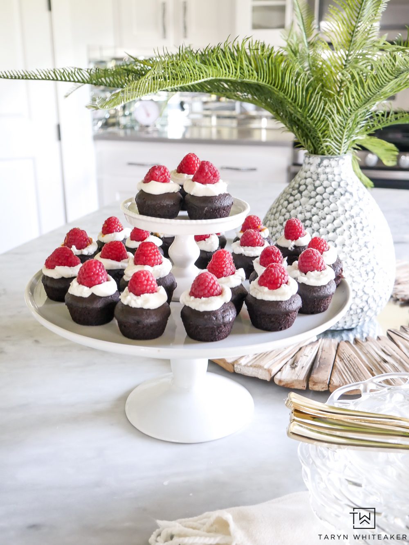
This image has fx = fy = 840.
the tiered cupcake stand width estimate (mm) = 262
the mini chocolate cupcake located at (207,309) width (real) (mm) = 48
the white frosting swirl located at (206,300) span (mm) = 44
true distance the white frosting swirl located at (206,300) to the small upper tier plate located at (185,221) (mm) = 76
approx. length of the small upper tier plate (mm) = 108
